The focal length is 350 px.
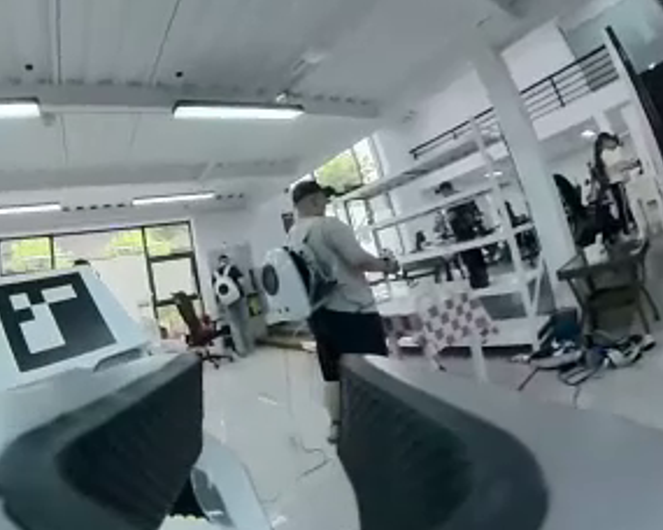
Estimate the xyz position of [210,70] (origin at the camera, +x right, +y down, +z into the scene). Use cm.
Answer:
(-96.6, -156.0, 244.5)

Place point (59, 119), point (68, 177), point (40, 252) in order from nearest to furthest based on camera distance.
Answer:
point (59, 119), point (68, 177), point (40, 252)

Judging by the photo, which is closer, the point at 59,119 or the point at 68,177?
the point at 59,119

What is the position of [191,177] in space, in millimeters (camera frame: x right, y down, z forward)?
(-1861, -1125, 4350)

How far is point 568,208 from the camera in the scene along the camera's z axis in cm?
332.9

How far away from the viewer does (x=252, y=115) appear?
2.631 meters

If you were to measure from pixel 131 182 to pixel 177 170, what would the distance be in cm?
64.0

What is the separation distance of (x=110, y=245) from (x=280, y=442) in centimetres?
372.2

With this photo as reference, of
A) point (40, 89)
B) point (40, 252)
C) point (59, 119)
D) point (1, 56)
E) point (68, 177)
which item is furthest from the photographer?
point (40, 252)

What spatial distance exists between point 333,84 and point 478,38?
4.836 feet

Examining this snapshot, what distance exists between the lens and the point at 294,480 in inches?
77.73

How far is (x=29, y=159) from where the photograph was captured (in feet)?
9.348

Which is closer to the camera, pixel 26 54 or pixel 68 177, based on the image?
pixel 26 54

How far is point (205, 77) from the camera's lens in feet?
8.286

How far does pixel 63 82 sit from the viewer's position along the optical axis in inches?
76.06

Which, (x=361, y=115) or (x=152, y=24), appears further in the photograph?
(x=361, y=115)

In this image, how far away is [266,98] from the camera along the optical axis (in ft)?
10.328

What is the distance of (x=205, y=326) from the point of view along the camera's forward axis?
509.8cm

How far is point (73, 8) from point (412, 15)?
8.215 ft

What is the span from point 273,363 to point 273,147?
9.495 ft

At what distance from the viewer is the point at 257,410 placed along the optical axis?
3.176 meters

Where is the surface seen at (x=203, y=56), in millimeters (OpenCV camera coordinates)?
(-956, -1566, 2241)

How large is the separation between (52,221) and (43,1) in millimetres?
3814
